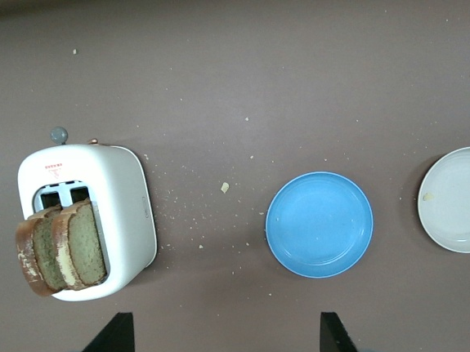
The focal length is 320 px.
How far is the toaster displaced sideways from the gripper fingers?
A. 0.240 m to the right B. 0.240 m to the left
B. 0.240 m to the left

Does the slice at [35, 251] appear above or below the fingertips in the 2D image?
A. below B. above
B. above

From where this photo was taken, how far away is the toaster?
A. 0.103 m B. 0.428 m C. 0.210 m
B. 0.428 m

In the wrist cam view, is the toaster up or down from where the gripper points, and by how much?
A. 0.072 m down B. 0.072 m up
B. 0.072 m up

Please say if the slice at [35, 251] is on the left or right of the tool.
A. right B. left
B. left

